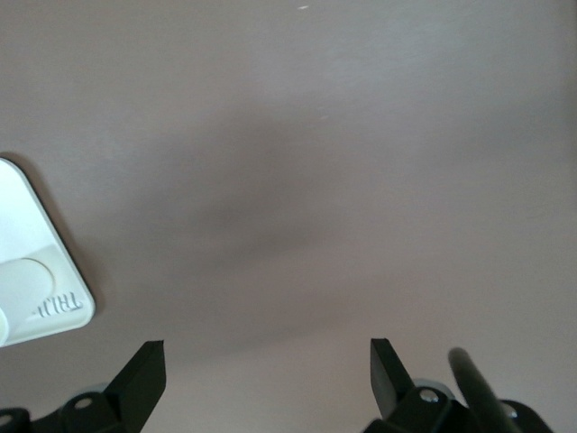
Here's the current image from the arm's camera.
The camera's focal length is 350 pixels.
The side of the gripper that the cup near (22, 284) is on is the left.
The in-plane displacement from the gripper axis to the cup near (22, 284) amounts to 12.3 inches to the left and 2.0 inches down.
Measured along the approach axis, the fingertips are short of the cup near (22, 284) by 10.0 inches.
